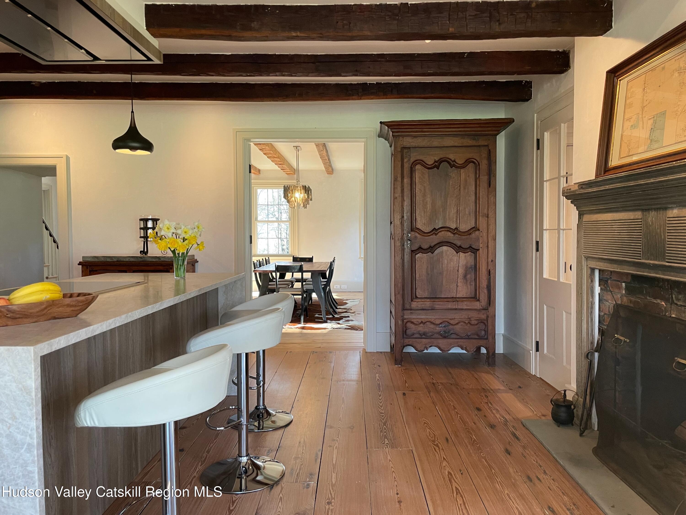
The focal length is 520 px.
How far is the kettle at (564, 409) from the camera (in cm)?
318.0
